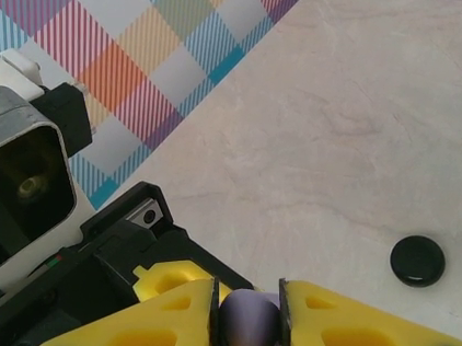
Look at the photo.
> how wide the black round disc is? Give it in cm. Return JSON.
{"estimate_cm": 4.8}
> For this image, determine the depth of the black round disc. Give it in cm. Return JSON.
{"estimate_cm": 40.5}
